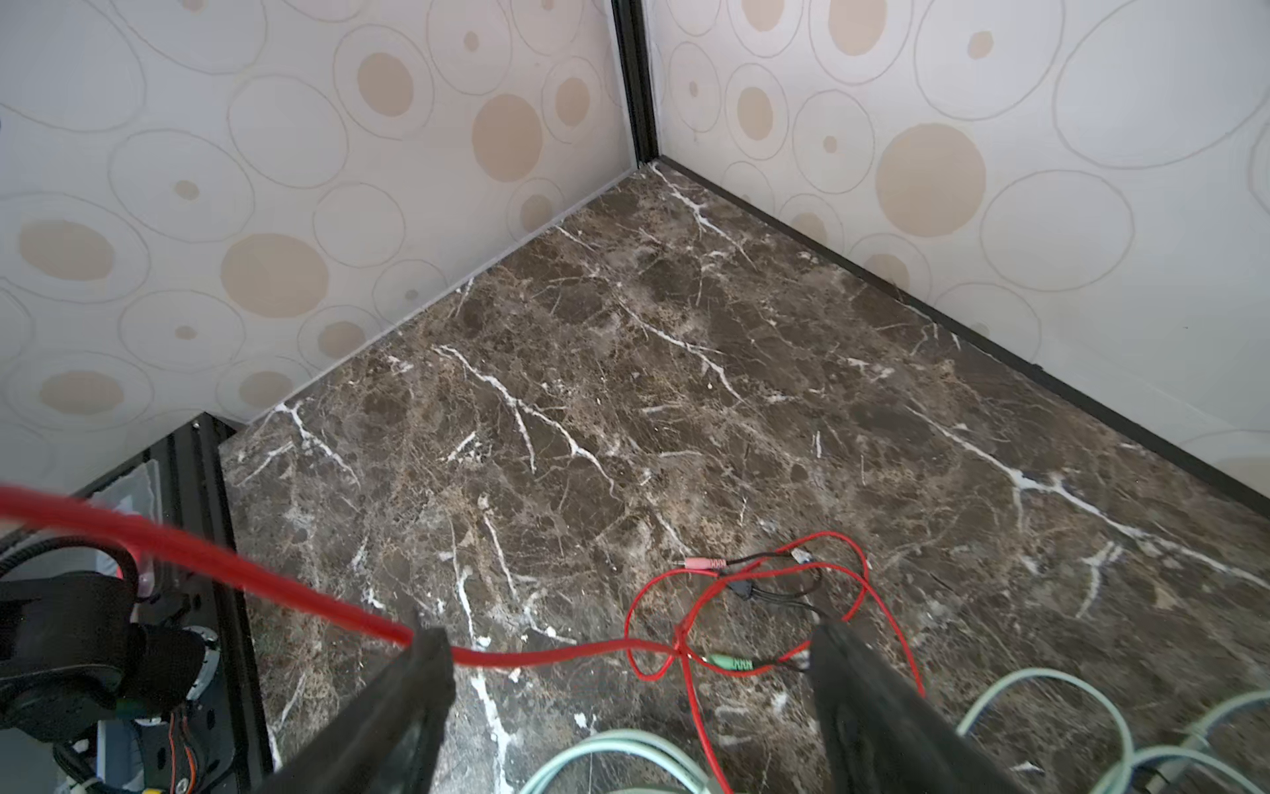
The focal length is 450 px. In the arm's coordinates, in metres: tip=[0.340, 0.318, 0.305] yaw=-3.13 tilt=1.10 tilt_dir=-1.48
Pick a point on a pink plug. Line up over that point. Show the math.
Pink plug: at (698, 564)
Where the gripper would land: (693, 707)
Gap right in the picture ≈ 0.013 m
Gap up in the picture ≈ 0.096 m
Picture right, in the arm's axes = (cos(yaw), sin(yaw)) = (cos(-3.13), sin(-3.13)) = (-1.000, -0.012)
Picture up, in the arm's axes = (-sin(yaw), cos(yaw)) = (0.012, -1.000)
Move = gap right × picture right + gap up × picture up = 0.013 × (-1.000, -0.012) + 0.096 × (0.012, -1.000) = (-0.012, -0.096) m
New position = tip + move = (0.340, 0.318) + (-0.012, -0.096) = (0.328, 0.222) m
Distance to move = √((-0.012)² + (-0.096)²) = 0.097 m
Lined up already (within 0.02 m)? 0.097 ≥ 0.02, so no
